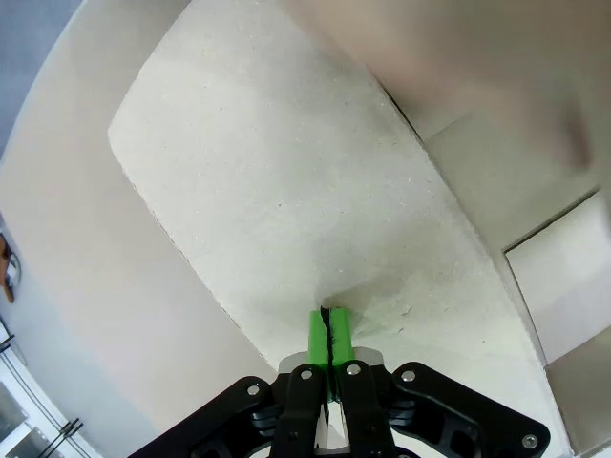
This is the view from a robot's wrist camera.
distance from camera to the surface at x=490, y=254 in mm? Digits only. 215
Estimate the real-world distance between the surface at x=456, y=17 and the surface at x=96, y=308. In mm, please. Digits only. 439
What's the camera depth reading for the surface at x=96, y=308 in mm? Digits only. 346
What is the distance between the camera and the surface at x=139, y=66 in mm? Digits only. 235
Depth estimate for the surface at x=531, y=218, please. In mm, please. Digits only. 200
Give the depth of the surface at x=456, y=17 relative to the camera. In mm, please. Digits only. 171
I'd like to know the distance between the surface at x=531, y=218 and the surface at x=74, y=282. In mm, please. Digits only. 454
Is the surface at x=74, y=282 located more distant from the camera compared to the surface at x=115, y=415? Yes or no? no
